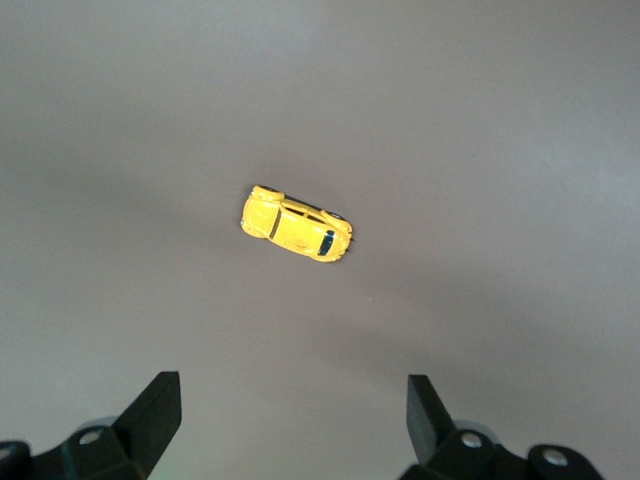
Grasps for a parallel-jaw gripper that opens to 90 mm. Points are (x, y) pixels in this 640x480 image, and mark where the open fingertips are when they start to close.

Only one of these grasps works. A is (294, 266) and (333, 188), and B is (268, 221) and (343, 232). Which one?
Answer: A

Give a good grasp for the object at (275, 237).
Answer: [[287, 251], [308, 194]]

